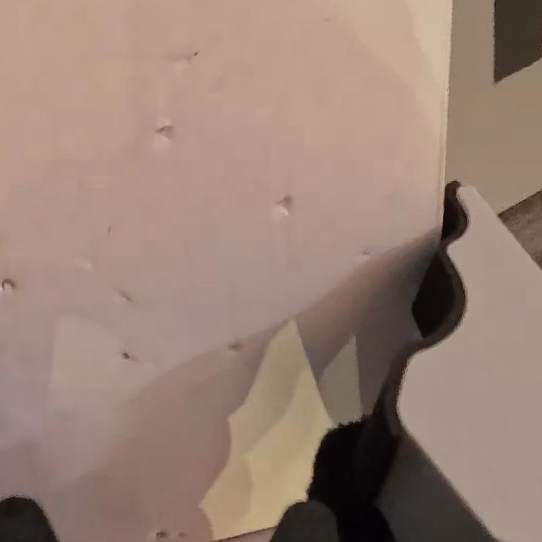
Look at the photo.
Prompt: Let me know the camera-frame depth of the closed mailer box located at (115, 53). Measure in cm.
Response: Approximately 8.3 centimeters.

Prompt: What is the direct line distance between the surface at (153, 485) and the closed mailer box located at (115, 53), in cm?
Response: 8.7 centimeters or so.

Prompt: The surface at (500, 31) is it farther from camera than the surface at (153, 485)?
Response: yes

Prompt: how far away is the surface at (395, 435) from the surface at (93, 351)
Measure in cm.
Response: Somewhere around 5.5 centimeters.

